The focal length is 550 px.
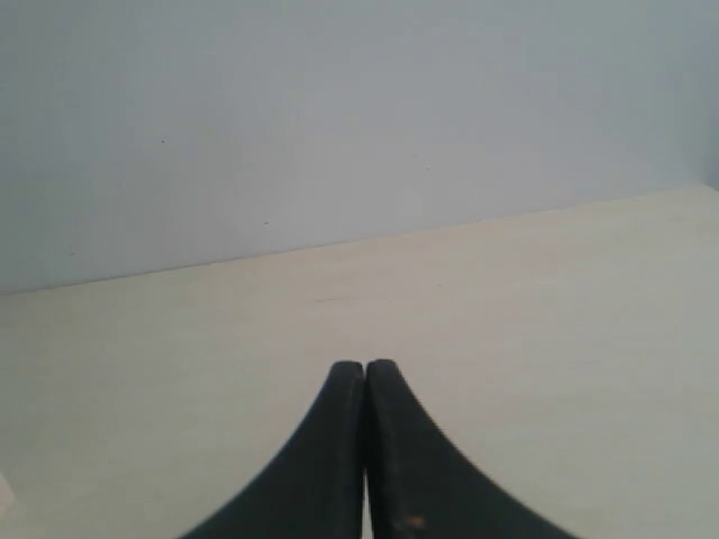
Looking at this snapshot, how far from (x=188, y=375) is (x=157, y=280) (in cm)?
22.1

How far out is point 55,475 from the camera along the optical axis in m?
0.406

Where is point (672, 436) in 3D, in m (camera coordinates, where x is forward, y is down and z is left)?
(0.353, 0.120, -0.198)

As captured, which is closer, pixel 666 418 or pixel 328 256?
pixel 666 418

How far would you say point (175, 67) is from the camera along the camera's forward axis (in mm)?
595

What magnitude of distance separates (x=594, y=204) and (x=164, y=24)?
529mm

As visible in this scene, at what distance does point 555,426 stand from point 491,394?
0.050m

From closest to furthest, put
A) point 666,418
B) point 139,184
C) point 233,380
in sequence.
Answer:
point 666,418, point 233,380, point 139,184

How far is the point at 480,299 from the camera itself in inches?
20.74

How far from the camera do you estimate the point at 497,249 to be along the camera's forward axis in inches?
24.07

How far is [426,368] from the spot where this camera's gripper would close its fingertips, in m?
0.338

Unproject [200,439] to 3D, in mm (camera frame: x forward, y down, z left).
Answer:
(415, 144, 117)

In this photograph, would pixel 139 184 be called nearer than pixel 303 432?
No

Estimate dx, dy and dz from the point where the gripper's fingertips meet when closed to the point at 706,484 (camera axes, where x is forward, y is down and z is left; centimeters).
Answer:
(19.9, 10.3, -19.8)

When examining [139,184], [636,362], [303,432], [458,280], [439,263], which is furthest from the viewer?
[139,184]

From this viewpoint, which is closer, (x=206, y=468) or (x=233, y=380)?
(x=206, y=468)

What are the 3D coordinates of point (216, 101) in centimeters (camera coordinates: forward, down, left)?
(61.2, -15.9, 15.6)

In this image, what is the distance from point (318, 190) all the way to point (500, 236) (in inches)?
8.63

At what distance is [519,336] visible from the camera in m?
0.467

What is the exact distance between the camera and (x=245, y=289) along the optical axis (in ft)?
2.031

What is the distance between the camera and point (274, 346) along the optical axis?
50.9 centimetres

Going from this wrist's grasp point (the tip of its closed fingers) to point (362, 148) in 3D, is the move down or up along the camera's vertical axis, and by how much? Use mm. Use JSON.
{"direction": "up", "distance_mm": 146}

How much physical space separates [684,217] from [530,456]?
39.3cm

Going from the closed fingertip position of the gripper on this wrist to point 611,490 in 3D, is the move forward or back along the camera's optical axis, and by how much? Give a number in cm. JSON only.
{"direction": "forward", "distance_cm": 20.5}

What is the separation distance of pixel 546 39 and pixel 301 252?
364 mm

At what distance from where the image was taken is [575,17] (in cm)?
58.2

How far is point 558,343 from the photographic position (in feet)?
1.482
